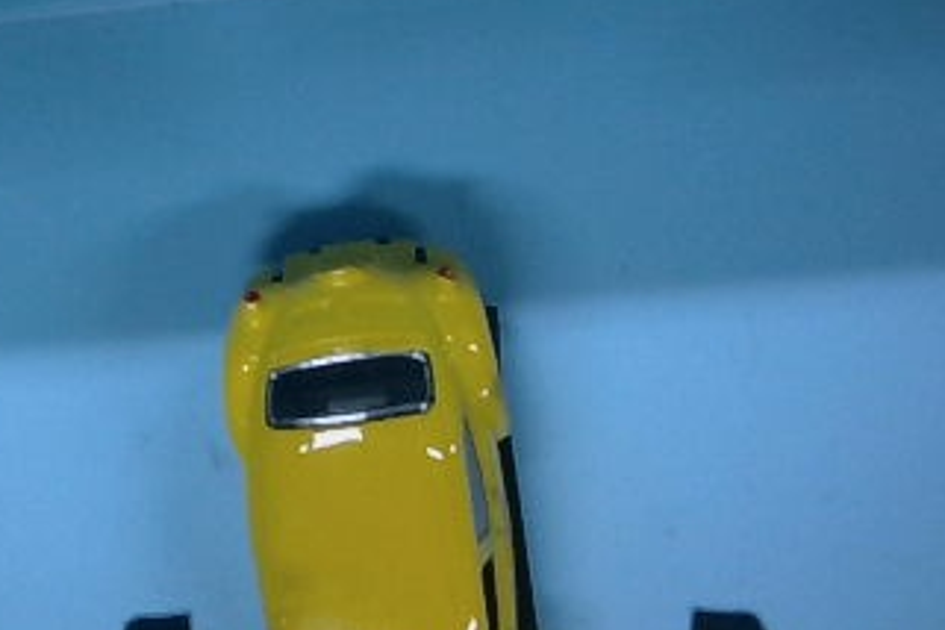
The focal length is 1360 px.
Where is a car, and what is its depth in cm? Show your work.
Position in the image: (369, 416)
Edges: (257, 572), (522, 536)
Apparent span = sqrt((522 - 257)**2 + (572 - 536)**2) = 267 px
Real span ~ 4.5 cm
Distance from the camera = focal length * real span / apparent span = 1360 * 4.5 / 267 = 22.9 cm
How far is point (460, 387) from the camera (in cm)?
21.7
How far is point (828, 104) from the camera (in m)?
0.23
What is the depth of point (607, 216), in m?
0.24
